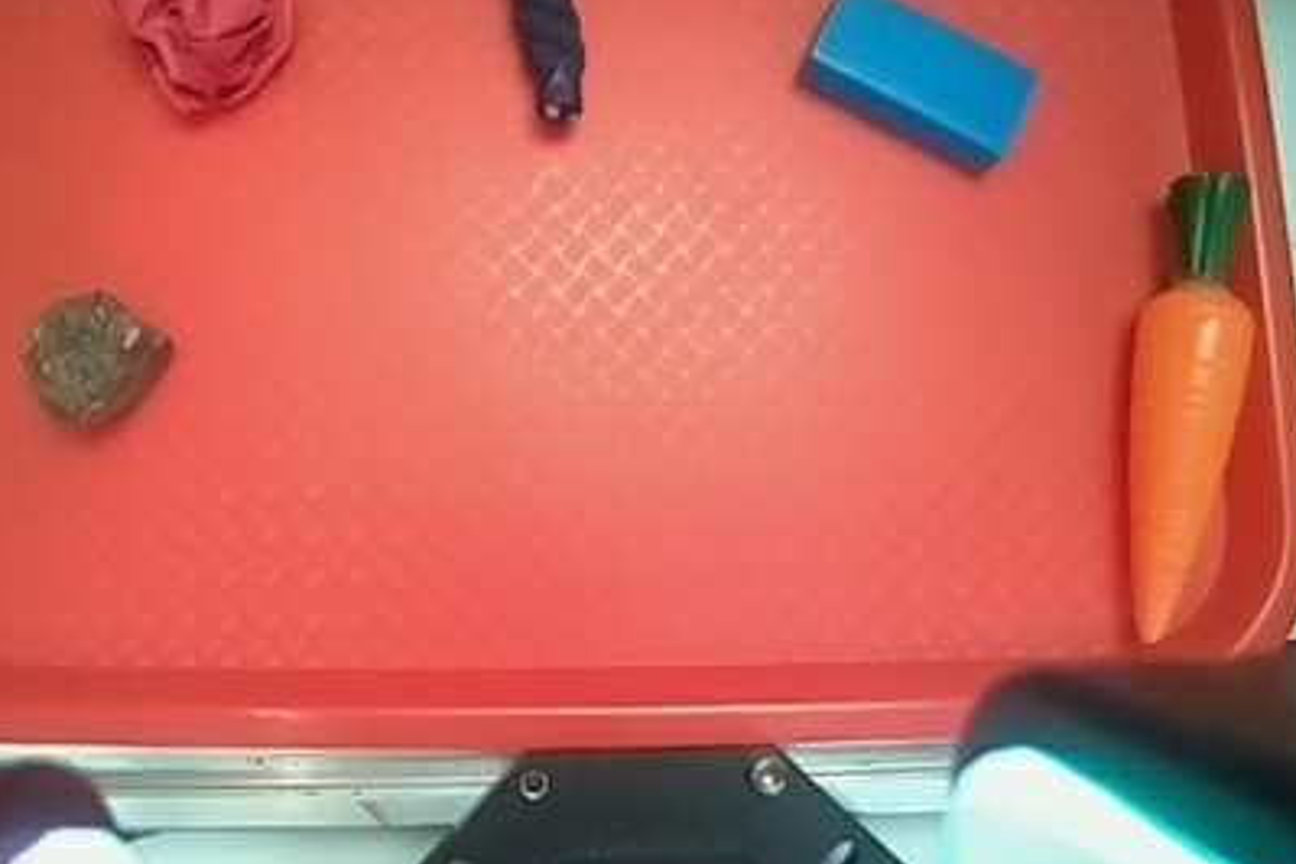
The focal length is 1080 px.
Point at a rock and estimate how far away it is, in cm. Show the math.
Pixel: (95, 355)
Endpoints: (35, 318), (138, 398)
Apparent span = sqrt((138 - 35)^2 + (398 - 318)^2) = 130 px
Actual span ≈ 3.3 cm
Distance from the camera = focal length * actual span / apparent span = 1080 * 3.3 / 130 = 27.4 cm
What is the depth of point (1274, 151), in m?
0.293
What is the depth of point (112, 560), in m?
0.289
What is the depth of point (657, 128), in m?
0.306
